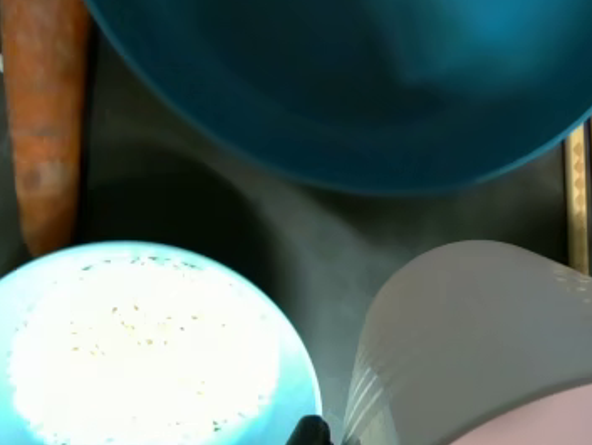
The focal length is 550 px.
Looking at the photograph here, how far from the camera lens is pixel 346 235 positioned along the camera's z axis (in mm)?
219

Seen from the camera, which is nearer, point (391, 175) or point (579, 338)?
point (579, 338)

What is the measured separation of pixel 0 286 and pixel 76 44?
0.082m

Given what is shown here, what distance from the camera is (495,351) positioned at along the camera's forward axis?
0.221ft

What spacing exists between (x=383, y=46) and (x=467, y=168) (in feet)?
0.210

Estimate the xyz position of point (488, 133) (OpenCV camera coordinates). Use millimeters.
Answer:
(71, -33, 196)

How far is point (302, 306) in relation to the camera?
22.0 centimetres

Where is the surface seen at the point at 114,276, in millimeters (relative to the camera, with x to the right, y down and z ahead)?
(-61, 19, 191)

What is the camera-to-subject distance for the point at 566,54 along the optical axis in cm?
19.6

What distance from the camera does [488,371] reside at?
64mm

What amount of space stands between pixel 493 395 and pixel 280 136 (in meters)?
0.148

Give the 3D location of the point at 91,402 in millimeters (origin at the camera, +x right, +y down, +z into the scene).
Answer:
(-76, 67, 205)

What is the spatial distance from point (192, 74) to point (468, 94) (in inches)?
4.15

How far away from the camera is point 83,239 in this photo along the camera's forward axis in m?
0.211

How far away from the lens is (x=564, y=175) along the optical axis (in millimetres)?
224

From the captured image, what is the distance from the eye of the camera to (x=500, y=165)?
177mm

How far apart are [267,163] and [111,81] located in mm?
77

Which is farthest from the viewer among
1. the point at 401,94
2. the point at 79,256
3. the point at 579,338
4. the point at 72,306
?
the point at 401,94

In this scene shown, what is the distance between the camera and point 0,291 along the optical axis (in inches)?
6.57

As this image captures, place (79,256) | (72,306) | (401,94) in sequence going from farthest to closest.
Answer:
(401,94) > (72,306) > (79,256)

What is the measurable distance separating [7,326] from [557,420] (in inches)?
6.67

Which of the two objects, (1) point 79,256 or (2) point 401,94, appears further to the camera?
(2) point 401,94
